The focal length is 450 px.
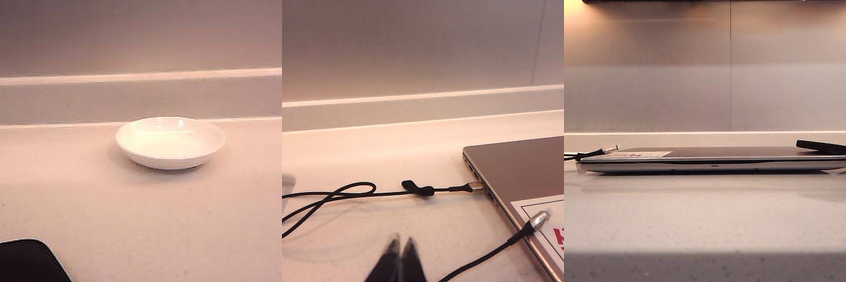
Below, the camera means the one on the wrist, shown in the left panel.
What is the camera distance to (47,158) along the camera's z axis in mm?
428

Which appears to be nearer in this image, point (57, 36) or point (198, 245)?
point (198, 245)

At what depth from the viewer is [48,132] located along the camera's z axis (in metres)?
0.49

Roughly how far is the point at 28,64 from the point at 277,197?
0.980ft

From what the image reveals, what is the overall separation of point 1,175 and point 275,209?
0.23 meters

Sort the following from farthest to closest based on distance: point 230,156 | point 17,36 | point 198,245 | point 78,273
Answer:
point 17,36
point 230,156
point 198,245
point 78,273

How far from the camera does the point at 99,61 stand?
50.9 centimetres

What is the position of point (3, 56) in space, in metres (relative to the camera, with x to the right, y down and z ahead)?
(-0.151, -0.094, 0.493)

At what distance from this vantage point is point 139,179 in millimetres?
392

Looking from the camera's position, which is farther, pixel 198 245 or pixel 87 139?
pixel 87 139

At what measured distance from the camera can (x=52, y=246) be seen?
298 millimetres

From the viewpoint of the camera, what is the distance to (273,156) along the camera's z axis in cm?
44.1

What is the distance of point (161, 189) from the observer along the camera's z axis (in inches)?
14.80

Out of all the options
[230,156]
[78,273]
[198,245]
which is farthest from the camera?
[230,156]

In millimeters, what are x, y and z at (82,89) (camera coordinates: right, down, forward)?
(-65, -57, 503)

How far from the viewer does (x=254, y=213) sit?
13.63 inches

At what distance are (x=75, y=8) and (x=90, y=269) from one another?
0.30 metres

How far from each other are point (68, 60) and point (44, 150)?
0.12m

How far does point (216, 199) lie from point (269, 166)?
0.271ft

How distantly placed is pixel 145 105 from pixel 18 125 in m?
0.15

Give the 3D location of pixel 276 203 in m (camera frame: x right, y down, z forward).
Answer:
(0.105, 0.049, 0.360)

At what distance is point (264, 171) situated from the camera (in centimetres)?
41.1
